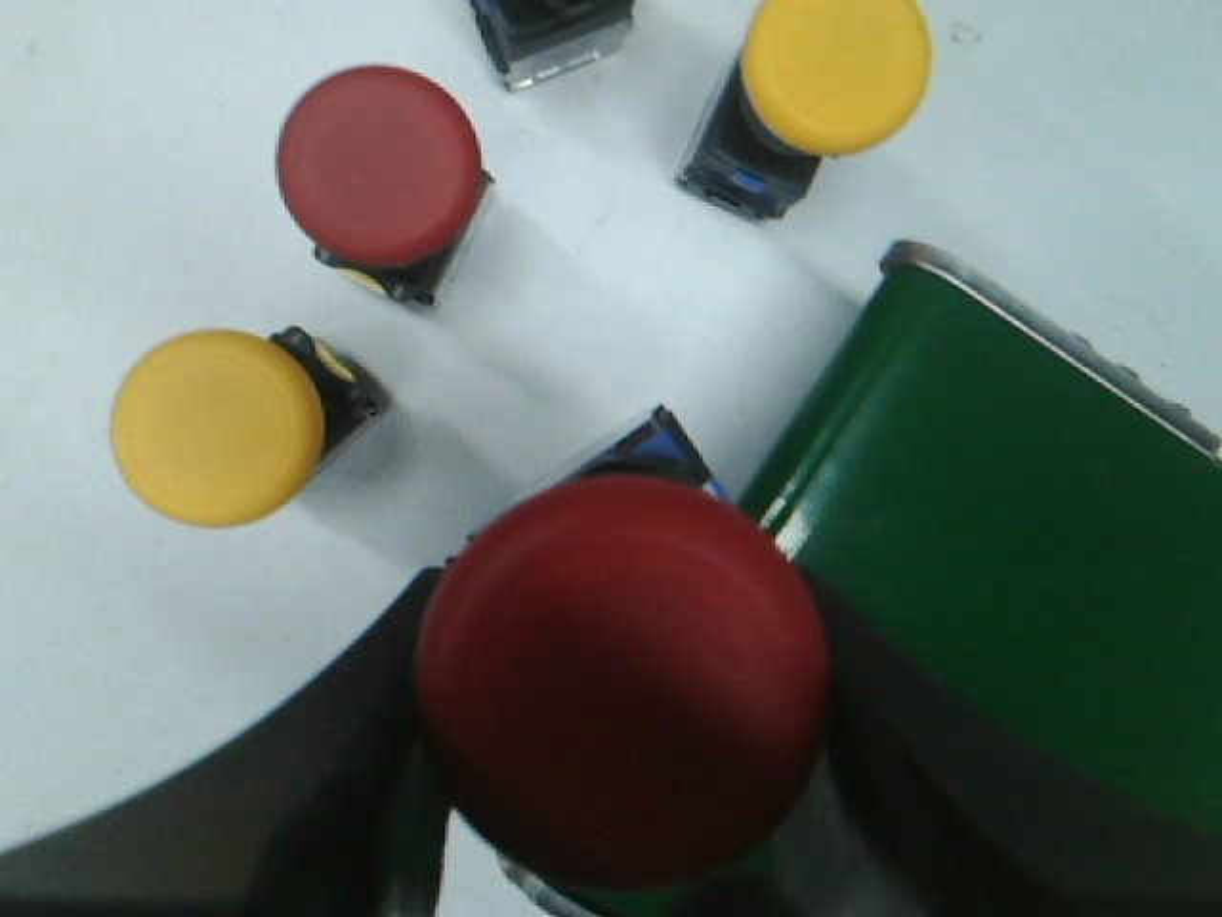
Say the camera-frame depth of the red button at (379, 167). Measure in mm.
around 178 mm
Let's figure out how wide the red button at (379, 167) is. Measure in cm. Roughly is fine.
around 4 cm
